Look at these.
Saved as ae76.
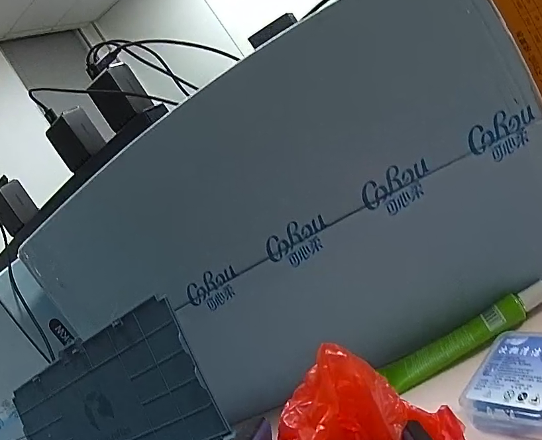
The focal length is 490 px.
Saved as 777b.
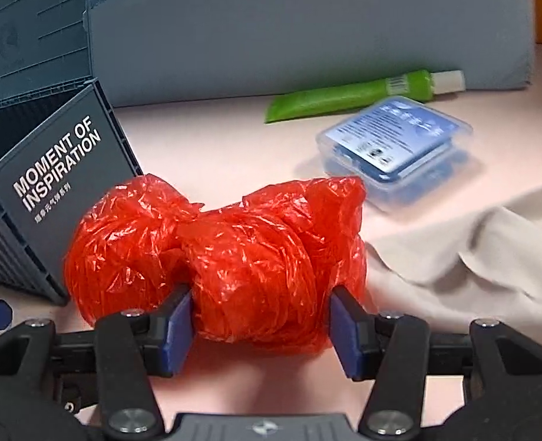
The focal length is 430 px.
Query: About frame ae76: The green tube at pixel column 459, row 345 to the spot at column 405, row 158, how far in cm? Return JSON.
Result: {"estimate_cm": 15.1}
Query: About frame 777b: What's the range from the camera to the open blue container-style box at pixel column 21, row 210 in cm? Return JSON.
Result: {"estimate_cm": 21.0}
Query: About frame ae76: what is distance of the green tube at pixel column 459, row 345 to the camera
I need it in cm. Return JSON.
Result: {"estimate_cm": 35.4}
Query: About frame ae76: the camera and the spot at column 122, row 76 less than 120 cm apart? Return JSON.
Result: {"estimate": true}
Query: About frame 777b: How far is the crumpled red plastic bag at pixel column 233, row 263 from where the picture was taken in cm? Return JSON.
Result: {"estimate_cm": 12.7}
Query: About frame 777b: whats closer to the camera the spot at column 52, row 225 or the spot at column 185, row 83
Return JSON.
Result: {"estimate": "spot at column 52, row 225"}
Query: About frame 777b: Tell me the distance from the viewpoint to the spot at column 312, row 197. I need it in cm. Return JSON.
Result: {"estimate_cm": 14.6}
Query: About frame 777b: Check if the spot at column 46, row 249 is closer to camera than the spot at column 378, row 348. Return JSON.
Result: {"estimate": false}
